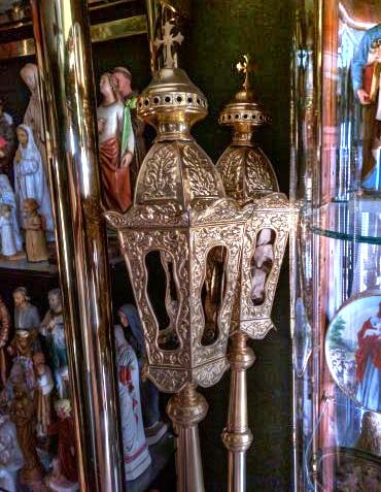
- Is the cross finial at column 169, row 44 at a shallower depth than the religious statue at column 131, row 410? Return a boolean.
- true
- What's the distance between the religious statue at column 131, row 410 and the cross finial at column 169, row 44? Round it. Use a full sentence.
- A string stretched from the religious statue at column 131, row 410 to the cross finial at column 169, row 44 would measure 70 cm.
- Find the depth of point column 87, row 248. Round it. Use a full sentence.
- The camera is separated from point column 87, row 248 by 108 cm.
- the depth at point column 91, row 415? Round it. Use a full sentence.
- Measured from the camera, point column 91, row 415 is 113 cm away.
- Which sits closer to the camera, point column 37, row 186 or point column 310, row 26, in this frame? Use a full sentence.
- Between point column 37, row 186 and point column 310, row 26, the one closer to the camera is point column 310, row 26.
